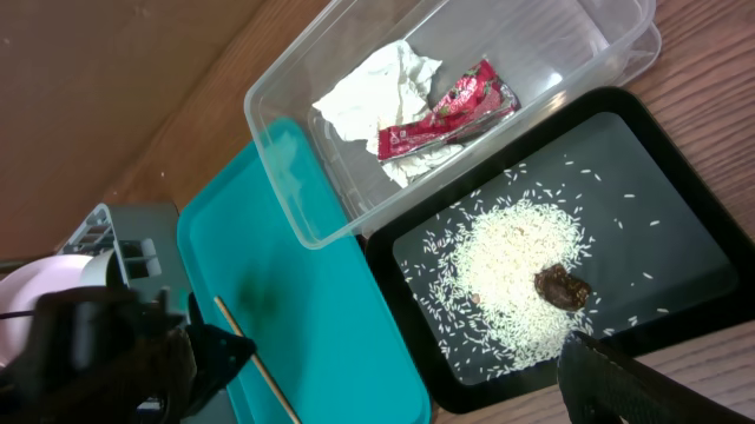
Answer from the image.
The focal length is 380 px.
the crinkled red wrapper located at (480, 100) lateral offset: Right: 9.6cm
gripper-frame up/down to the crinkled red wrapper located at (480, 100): Up: 1.7cm
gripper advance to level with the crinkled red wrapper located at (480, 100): 29.0cm
